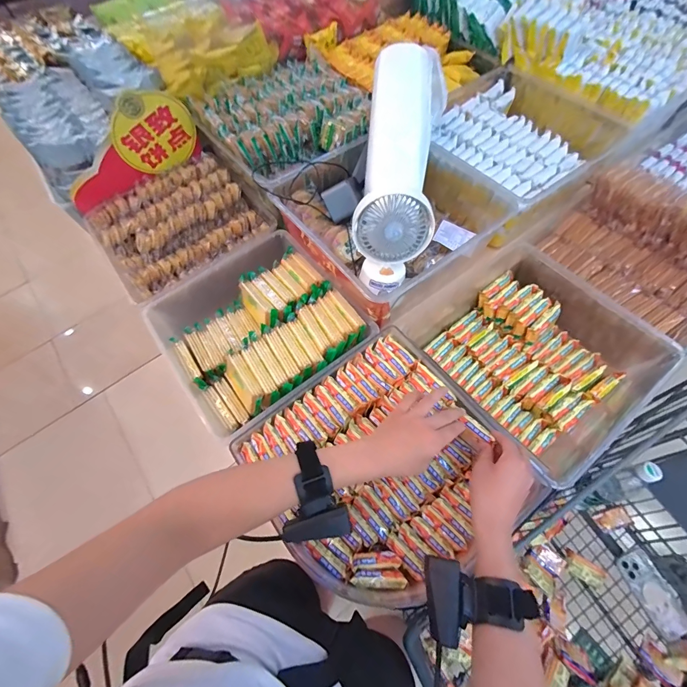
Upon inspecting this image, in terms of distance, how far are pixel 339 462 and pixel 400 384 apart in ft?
0.618

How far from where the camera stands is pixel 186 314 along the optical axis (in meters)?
0.644

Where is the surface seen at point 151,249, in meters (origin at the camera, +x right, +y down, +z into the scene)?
(-0.368, -0.181, 0.654)

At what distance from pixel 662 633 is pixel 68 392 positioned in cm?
193.9

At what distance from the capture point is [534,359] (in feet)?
1.995

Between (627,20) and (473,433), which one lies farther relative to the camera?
(627,20)

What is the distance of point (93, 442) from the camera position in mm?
1383

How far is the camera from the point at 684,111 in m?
0.747

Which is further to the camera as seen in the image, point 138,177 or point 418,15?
point 418,15

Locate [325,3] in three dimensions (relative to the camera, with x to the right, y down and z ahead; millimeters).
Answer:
(-37, -699, 703)

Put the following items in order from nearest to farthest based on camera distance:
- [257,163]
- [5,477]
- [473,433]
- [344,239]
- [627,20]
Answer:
[473,433]
[344,239]
[257,163]
[627,20]
[5,477]

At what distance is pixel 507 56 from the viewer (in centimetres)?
69.7

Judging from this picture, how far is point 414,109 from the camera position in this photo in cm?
54.8

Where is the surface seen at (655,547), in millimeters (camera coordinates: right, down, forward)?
(648, 424, 709)

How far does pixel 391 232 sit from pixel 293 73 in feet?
1.624

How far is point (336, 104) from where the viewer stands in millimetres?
643

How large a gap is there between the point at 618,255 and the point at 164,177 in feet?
2.950

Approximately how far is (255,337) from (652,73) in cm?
84.8

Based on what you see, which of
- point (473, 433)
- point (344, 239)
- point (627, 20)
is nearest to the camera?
point (473, 433)

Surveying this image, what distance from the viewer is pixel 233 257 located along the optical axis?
0.631 m

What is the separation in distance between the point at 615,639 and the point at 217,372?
91.7cm

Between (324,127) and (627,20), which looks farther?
(627,20)

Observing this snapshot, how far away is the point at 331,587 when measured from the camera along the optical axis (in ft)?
1.427
